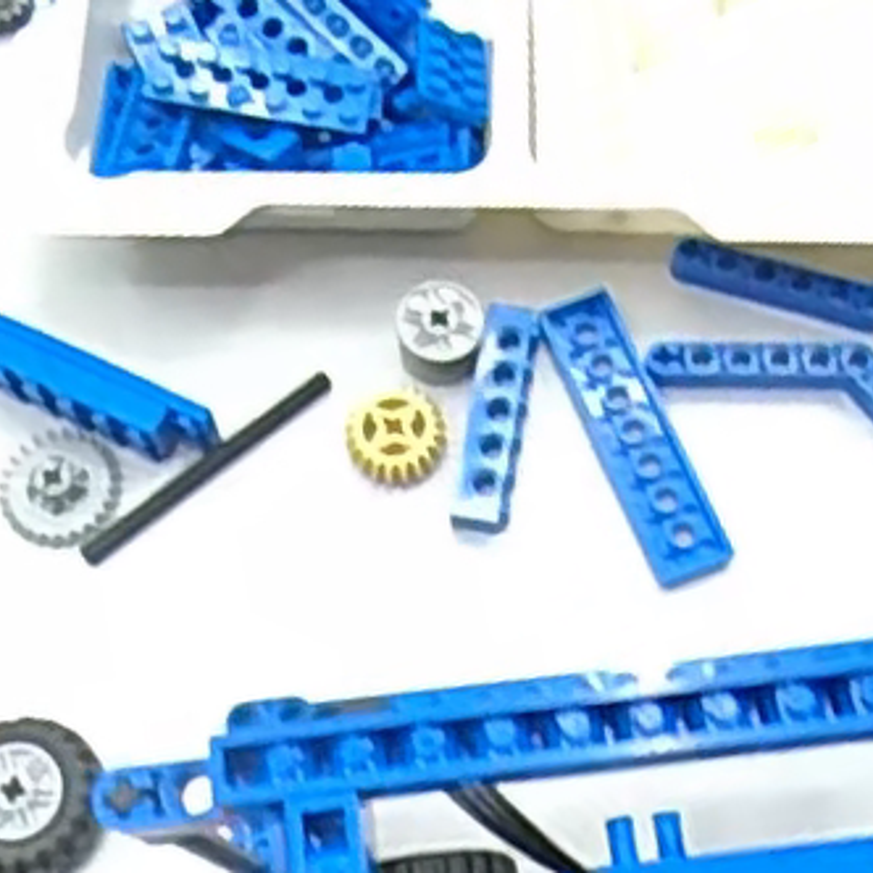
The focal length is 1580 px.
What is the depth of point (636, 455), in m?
0.320
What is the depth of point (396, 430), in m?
0.320
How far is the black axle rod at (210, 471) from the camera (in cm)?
32.5
